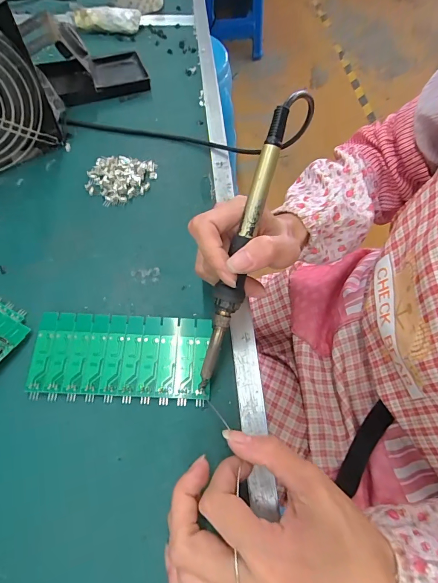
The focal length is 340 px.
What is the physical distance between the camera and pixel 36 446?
0.849ft

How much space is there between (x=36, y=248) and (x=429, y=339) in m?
0.346

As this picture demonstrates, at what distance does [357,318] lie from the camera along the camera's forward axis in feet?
1.290

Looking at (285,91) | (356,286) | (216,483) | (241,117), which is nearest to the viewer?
(216,483)

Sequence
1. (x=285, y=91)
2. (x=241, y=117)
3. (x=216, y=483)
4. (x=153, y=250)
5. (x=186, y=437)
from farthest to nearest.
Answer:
1. (x=285, y=91)
2. (x=241, y=117)
3. (x=153, y=250)
4. (x=186, y=437)
5. (x=216, y=483)

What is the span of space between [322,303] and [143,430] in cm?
29.6

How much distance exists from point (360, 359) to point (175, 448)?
240mm

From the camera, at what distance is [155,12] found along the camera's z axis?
21.12 inches

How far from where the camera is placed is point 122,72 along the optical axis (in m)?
0.461

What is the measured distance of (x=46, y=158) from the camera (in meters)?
0.380

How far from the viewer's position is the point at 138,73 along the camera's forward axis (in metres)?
0.459

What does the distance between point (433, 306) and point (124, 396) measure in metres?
0.239

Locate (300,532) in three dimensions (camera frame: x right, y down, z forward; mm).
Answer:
(42, 124, 175)

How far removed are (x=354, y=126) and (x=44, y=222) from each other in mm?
1863

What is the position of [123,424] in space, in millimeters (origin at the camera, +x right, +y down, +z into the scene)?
(-76, 106, 270)

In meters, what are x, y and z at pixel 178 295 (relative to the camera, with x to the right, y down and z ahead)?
(-0.037, 0.004, 0.307)

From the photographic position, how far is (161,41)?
1.649 ft

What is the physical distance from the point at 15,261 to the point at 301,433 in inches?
13.78

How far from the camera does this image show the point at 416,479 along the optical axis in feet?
1.129

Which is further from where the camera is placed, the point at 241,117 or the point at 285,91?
the point at 285,91

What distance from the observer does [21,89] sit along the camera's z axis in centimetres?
32.5

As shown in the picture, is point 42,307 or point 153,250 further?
point 153,250
